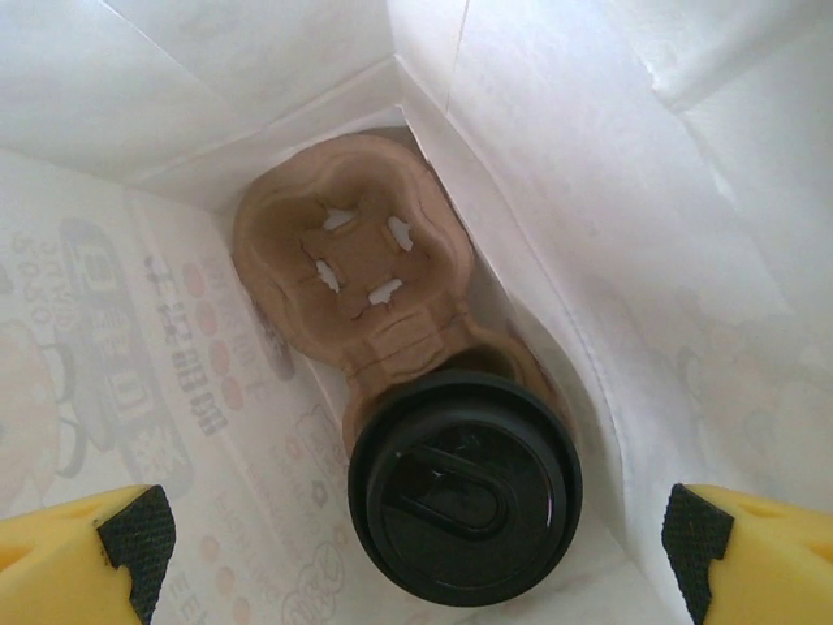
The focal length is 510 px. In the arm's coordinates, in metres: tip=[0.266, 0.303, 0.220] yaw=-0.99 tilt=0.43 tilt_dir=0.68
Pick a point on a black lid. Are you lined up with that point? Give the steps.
Black lid: pixel (461, 458)
Where the gripper would land: (430, 412)
Gap right in the picture ≈ 0.011 m
Gap up in the picture ≈ -0.016 m
Picture right, in the arm's axes = (cos(yaw), sin(yaw)) = (cos(-0.99), sin(-0.99)) = (0.549, -0.836)
Picture up, in the arm's axes = (-sin(yaw), cos(yaw)) = (0.836, 0.549)
Move = gap right × picture right + gap up × picture up = 0.011 × (0.549, -0.836) + (-0.016) × (0.836, 0.549) = (-0.007, -0.018) m
Target = tip + move = (0.266, 0.303) + (-0.007, -0.018) = (0.259, 0.285) m
Distance to move = √((-0.007)² + (-0.018)²) = 0.019 m
Lined up (within 0.02 m)? 0.019 < 0.02, so yes
